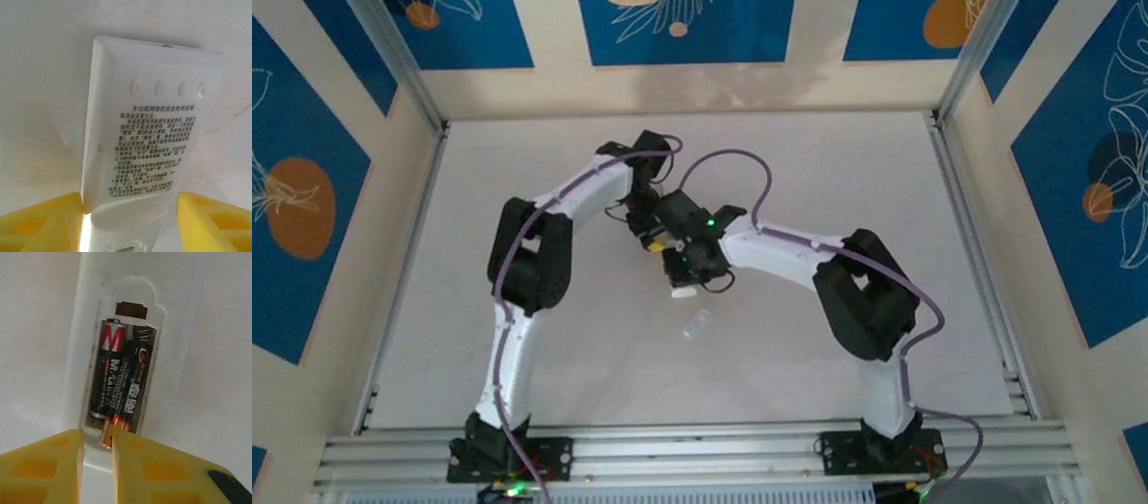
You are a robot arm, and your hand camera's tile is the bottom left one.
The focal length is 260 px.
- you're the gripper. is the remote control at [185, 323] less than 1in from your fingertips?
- no
